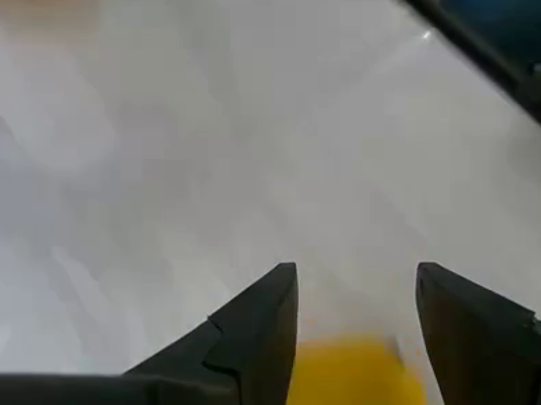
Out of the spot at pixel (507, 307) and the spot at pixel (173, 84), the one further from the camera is the spot at pixel (173, 84).
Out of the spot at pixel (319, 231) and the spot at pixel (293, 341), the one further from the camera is the spot at pixel (319, 231).
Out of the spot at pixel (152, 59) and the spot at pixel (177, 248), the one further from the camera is the spot at pixel (152, 59).
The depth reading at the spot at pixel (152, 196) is 6.9 in.
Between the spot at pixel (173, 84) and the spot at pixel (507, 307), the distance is 6.3 in.
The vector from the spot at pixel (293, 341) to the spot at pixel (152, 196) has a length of 3.8 in.
